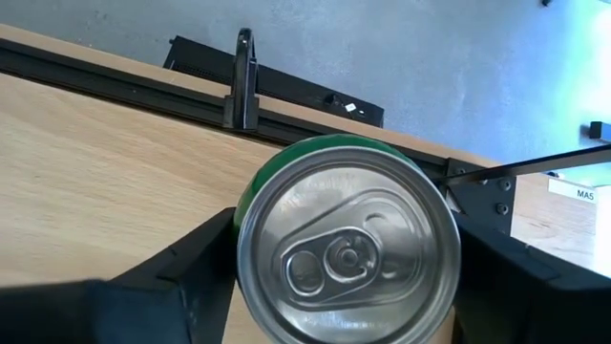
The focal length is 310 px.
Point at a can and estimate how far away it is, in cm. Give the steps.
Pixel: (348, 243)
Edges: (238, 240), (458, 237)
Apparent span = √((458 − 238)² + (240 − 237)²) = 220 px
Physical span ≈ 5.6 cm
Depth = focal length × physical span ÷ apparent span = 310 × 5.6 ÷ 220 = 7.9 cm
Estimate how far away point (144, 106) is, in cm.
20.9
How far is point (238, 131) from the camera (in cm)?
21.7
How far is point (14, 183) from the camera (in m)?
0.177
